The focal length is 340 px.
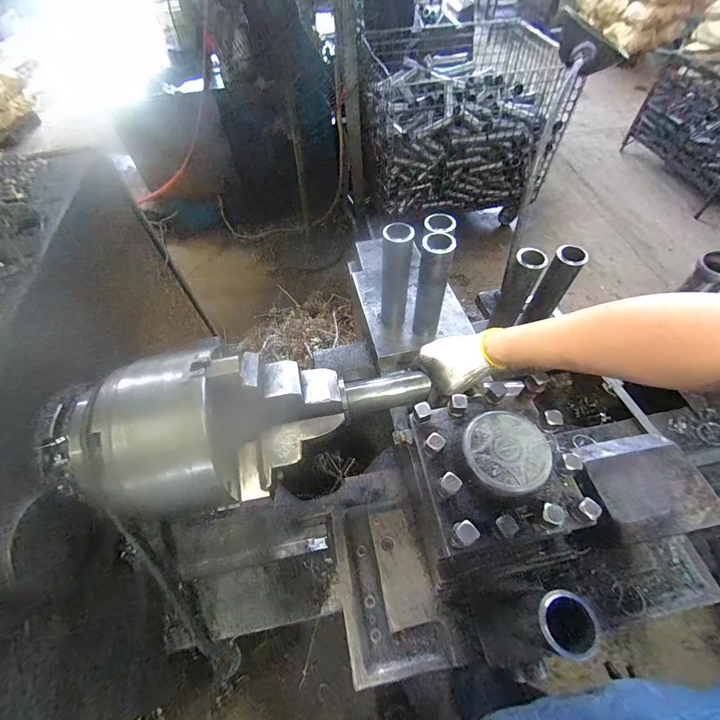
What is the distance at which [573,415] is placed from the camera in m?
0.67

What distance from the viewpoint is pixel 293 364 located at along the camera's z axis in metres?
0.44

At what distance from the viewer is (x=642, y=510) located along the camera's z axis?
0.41 metres

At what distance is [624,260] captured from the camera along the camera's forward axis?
75.87 inches

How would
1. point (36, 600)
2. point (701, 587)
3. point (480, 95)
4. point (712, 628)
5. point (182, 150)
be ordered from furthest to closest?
1. point (182, 150)
2. point (480, 95)
3. point (712, 628)
4. point (701, 587)
5. point (36, 600)

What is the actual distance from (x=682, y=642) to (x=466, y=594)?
1.19 metres

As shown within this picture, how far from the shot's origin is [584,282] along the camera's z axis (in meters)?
1.82

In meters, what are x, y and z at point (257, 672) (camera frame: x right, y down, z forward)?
(-0.322, 0.981, 1.076)

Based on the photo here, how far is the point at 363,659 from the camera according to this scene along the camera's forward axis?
418mm

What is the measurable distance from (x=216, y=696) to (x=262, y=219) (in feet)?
7.59

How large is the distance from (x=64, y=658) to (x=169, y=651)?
0.618ft

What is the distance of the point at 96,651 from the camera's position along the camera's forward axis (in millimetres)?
398

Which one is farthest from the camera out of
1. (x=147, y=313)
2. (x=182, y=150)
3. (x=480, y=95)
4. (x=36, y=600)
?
(x=182, y=150)

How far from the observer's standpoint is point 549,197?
6.439 feet

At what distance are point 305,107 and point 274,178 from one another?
0.45 m

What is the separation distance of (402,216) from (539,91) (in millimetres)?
947

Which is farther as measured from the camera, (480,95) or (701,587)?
(480,95)

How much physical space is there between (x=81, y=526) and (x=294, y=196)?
7.164ft

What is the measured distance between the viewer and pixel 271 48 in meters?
1.66

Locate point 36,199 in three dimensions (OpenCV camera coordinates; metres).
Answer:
(-0.455, -0.226, 0.483)

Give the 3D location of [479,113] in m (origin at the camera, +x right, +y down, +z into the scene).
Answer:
(0.560, -1.156, 1.607)

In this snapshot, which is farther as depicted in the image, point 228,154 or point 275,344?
point 228,154

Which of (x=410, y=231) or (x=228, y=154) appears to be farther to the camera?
(x=228, y=154)
